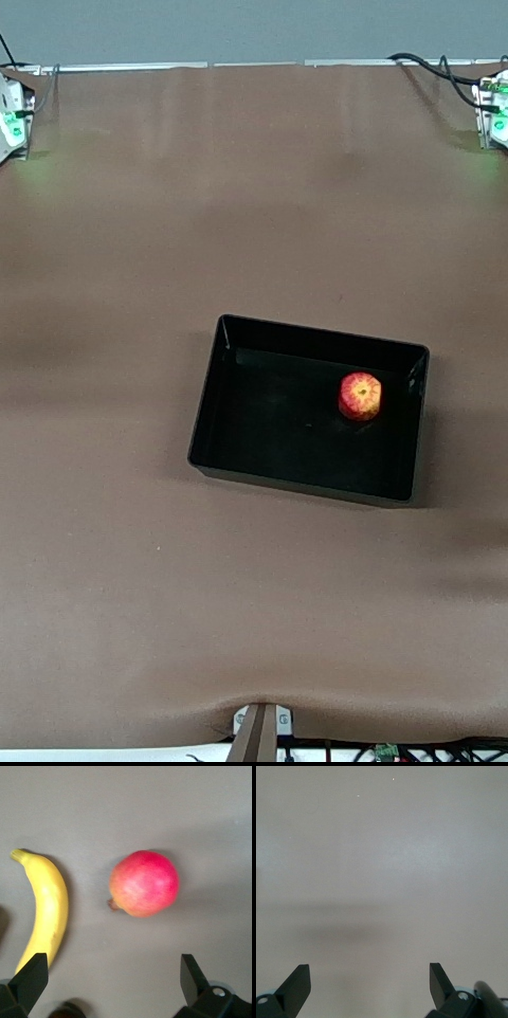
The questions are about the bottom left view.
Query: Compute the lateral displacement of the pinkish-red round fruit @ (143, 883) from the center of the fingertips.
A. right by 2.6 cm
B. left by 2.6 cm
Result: A
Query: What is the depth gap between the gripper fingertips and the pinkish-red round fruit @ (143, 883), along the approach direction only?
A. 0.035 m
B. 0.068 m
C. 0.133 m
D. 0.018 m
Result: B
